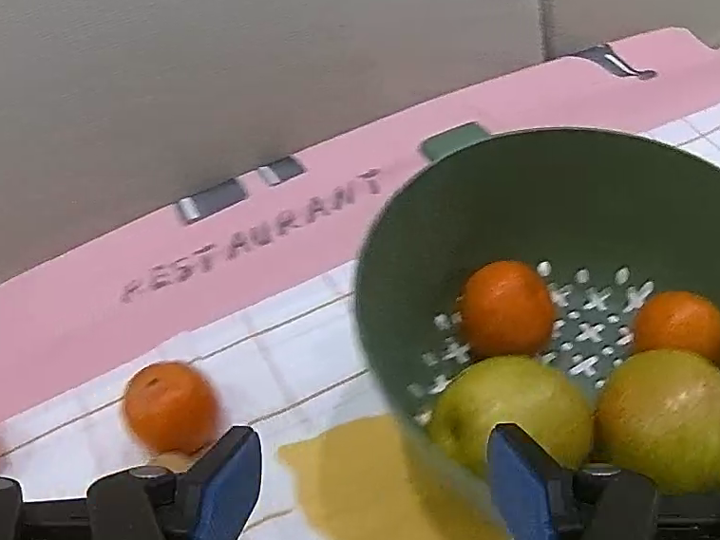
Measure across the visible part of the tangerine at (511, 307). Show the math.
True size ~ 4.3 cm
Edge pixels: (460, 311), (554, 305)
Apparent size = sqrt((554 - 460)**2 + (311 - 305)**2) = 94 px
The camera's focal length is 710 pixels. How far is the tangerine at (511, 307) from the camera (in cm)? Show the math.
Depth = focal length * true size / apparent size = 710 * 4.3 / 94 = 32.5 cm
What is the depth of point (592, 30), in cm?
53.1
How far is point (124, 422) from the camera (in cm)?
29.3
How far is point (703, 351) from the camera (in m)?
0.282
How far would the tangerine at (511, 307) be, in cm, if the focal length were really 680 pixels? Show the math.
Depth = focal length * true size / apparent size = 680 * 4.3 / 94 = 31.1 cm
